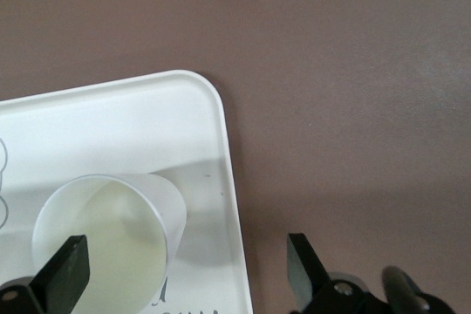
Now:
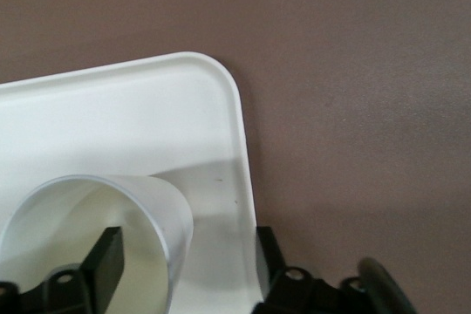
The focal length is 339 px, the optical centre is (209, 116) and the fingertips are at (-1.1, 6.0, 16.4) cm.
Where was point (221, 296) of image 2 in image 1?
[210, 272]
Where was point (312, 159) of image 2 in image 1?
[284, 157]
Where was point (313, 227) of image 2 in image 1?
[286, 213]
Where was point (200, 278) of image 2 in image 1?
[192, 257]
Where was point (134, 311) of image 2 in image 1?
[138, 281]
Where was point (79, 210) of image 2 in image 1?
[93, 202]
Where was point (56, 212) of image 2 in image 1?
[75, 205]
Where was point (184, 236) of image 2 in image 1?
[179, 223]
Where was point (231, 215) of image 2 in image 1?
[218, 204]
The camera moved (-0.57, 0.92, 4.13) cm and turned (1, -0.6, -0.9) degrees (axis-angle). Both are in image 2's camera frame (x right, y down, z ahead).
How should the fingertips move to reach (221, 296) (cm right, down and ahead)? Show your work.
Match in image 1: (210, 272)
Lens distortion: small
Without the rotation = (210, 272) rotated by (-1, 0.6, 0.9) degrees = (211, 279)
Parallax in y = 279 - 296 = -17 px
Pixels from centre = 279 - 116 = 163 px
Depth = (focal length * move down - pixels from centre * move ahead) / parallax = (339 * 0.92 - 163 * 4.13) / (-17) = (311.88 - 673.19) / (-17) = -361.31 / (-17) = 21.3 cm
Right of the camera ≈ 0.7 cm
Down from the camera ≈ 11.5 cm
Offset = (right, down, depth) - fingertips = (0.7, 11.5, 21.3) - (-1.1, 6.0, 16.4) = (1.8, 5.5, 4.9) cm
Between the fingers? no
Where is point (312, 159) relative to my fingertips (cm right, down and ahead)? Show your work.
Match in image 1: (284, 157)
Lens distortion: small
Without the rotation = (284, 157) rotated by (-1, 0.6, 0.9) degrees = (287, 164)
Parallax in x = 287 - 312 = -25 px
Pixels from centre = 287 - 209 = 78 px
Depth = (focal length * move right - pixels from centre * move ahead) / parallax = (339 * (-0.57) - 78 * 4.13) / (-25) = (-193.23 - 322.14) / (-25) = -515.37 / (-25) = 20.6 cm
Right of the camera = (x - centre x) * depth / focal length = (312 - 209) * 20.6 / 339 = 6.3 cm
Down from the camera = (y - centre y) * depth / focal length = (159 - 116) * 20.6 / 339 = 2.6 cm
Offset = (right, down, depth) - fingertips = (6.3, 2.6, 20.6) - (-1.1, 6.0, 16.4) = (7.4, -3.4, 4.2) cm
Between the fingers? no
